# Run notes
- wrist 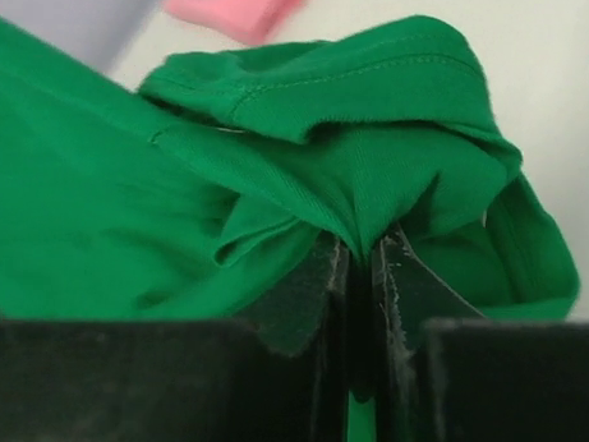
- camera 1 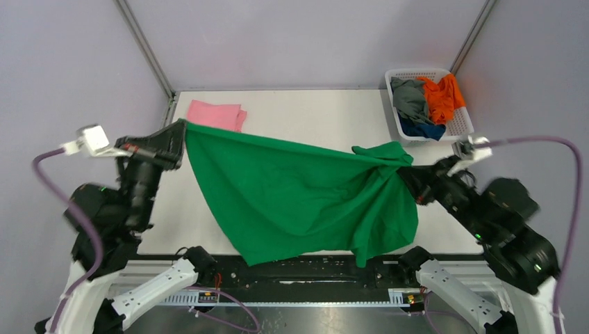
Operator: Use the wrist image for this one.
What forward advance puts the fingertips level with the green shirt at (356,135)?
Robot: 13 millimeters.
